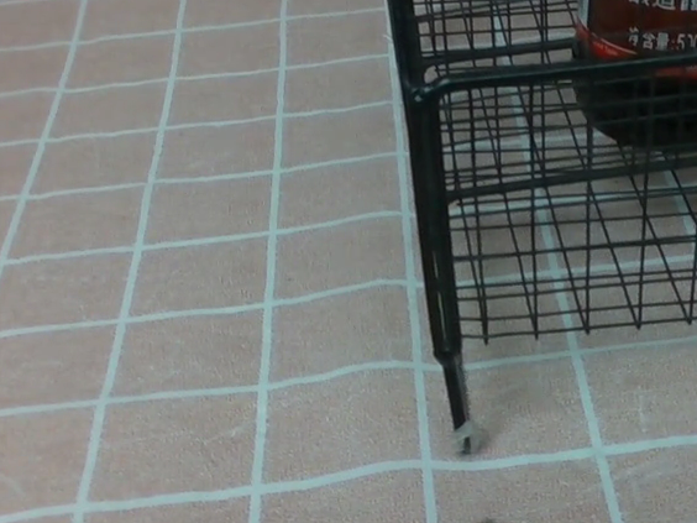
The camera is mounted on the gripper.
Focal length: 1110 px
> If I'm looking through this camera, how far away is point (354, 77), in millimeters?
499 millimeters.
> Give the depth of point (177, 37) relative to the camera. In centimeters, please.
54.6 centimeters.
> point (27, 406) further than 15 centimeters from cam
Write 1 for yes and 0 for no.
1
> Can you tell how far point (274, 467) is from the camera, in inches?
12.6 inches.
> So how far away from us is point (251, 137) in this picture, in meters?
0.468 meters.
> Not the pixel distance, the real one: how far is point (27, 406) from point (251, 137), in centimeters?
16.1 centimeters.
